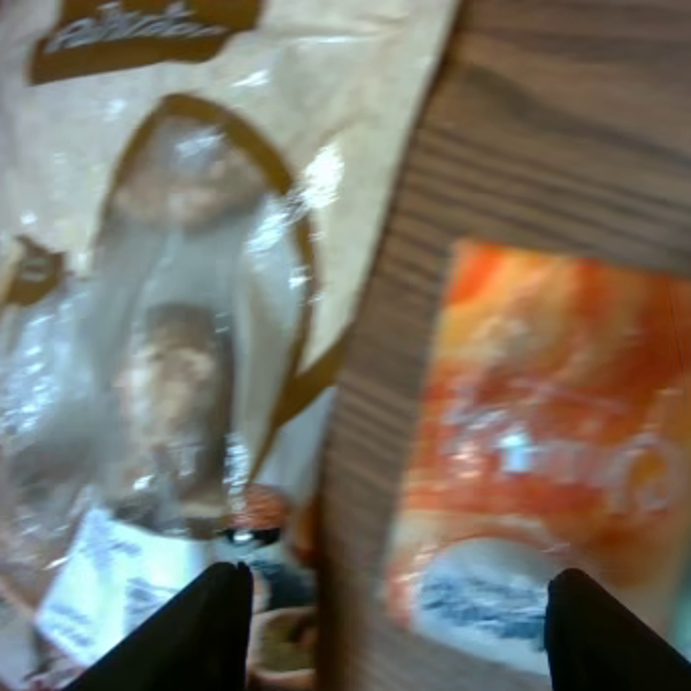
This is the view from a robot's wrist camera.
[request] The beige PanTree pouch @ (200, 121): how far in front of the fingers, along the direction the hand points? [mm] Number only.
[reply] 81
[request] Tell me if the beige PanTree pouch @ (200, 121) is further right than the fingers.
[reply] no
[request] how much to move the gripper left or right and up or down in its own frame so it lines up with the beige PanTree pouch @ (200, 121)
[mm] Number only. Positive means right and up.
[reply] [-45, +59]
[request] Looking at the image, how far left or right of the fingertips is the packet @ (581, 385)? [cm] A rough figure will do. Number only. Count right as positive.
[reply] +3
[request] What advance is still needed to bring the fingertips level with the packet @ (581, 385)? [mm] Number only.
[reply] 28
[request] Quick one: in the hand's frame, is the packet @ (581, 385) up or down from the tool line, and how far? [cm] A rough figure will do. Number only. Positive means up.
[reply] +2
